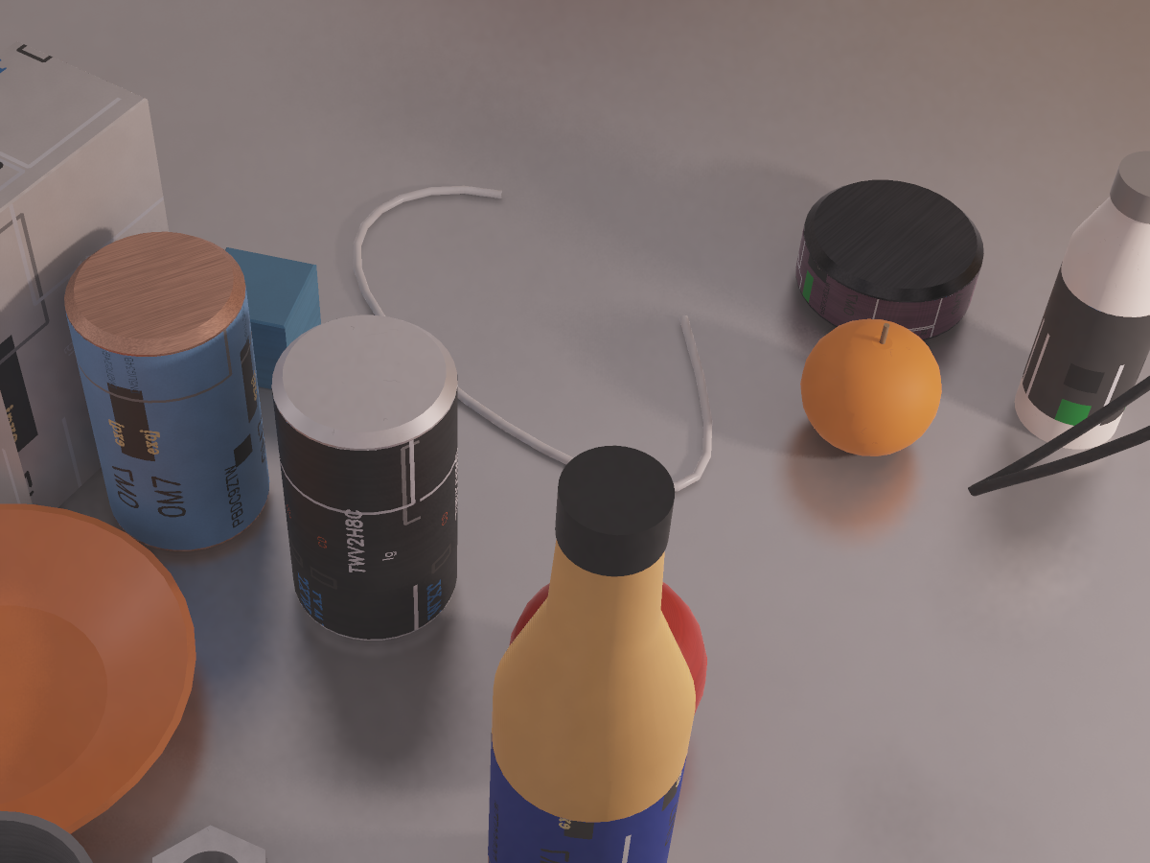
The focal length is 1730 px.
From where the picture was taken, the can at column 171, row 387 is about 0.64 metres away.
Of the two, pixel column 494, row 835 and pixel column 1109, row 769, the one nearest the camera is pixel column 494, row 835.
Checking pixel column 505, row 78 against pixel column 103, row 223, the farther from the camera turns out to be pixel column 505, row 78.
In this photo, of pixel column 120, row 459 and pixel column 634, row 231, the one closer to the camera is pixel column 120, row 459.
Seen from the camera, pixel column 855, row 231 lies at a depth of 0.81 metres.
